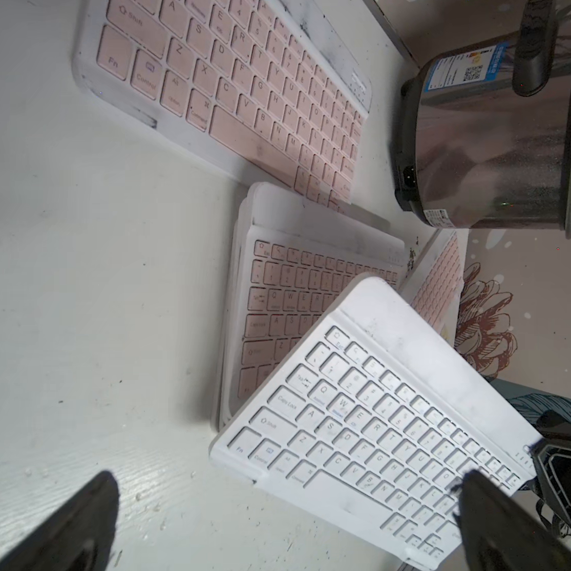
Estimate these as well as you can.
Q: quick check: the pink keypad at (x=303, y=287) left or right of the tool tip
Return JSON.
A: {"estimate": "right"}
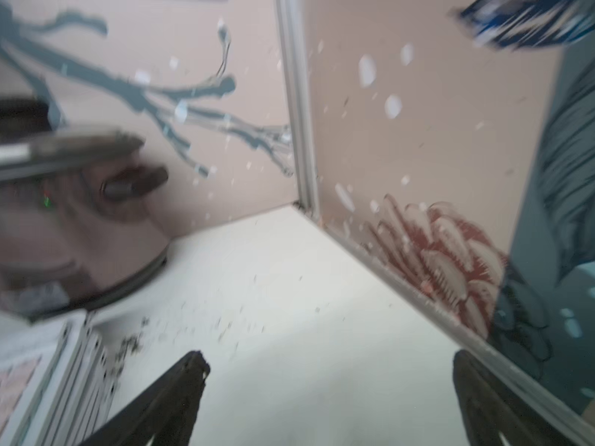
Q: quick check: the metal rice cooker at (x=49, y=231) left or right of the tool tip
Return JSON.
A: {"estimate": "left"}
